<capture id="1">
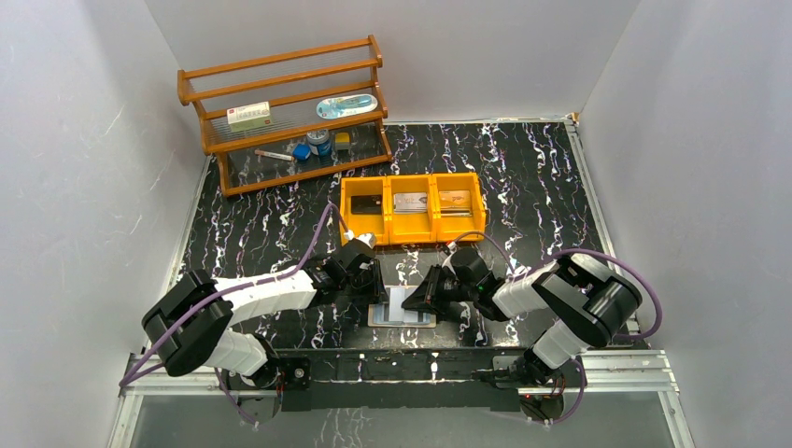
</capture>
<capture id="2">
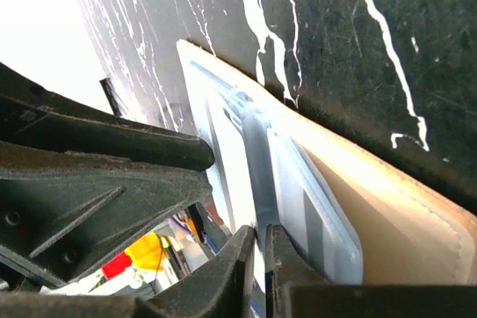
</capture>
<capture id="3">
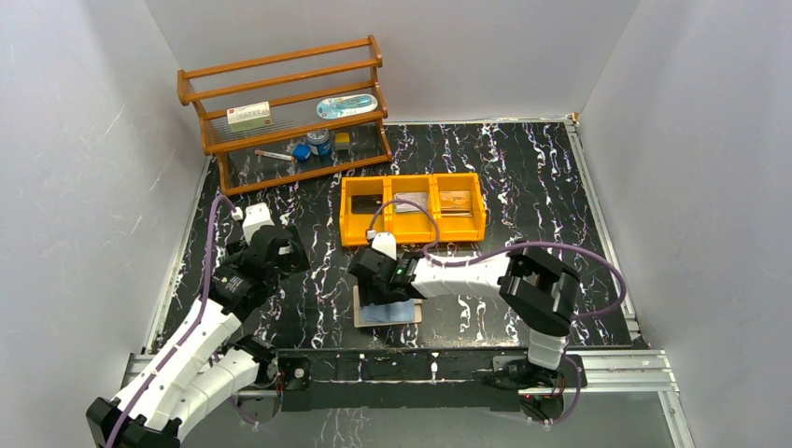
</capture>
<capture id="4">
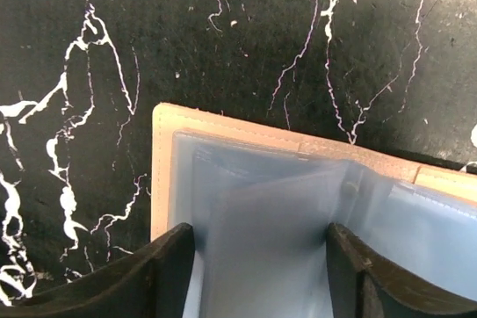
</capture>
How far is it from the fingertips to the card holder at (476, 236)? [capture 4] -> I'd put it at 79 millimeters.
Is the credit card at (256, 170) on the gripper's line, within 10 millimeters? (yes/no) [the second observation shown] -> No.
